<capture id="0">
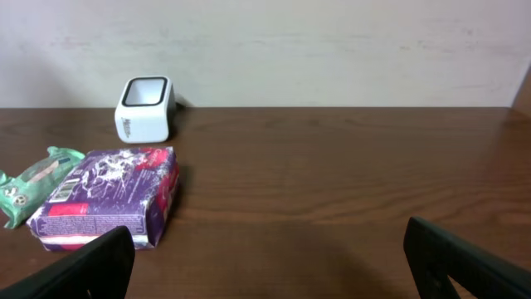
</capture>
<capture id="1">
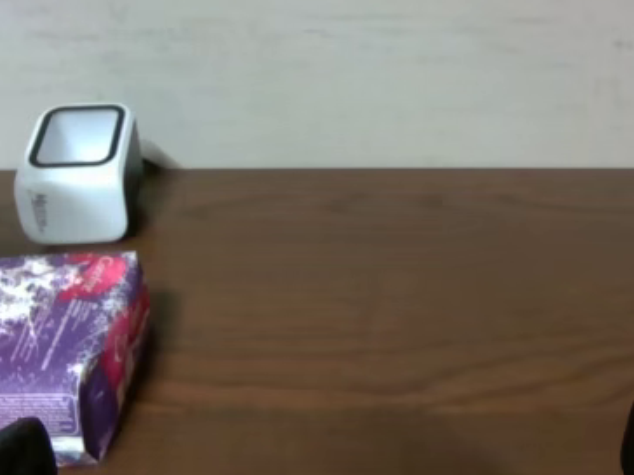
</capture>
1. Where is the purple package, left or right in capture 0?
Left
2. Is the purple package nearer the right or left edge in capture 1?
Left
